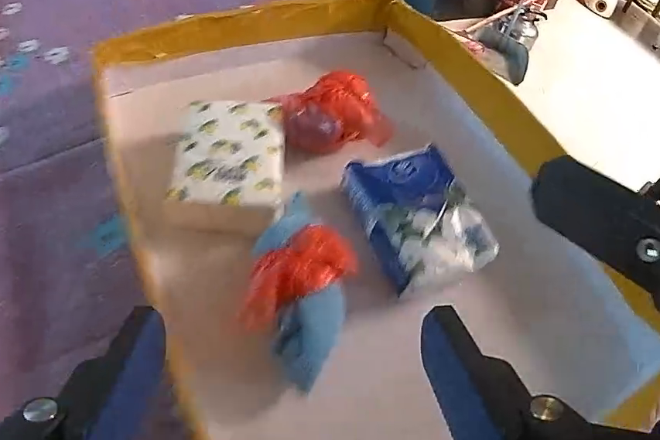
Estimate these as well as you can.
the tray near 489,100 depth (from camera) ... 29.5 cm
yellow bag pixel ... No yellow bag in this image
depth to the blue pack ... 22.3 cm
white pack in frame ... True
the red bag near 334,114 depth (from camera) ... 26.2 cm
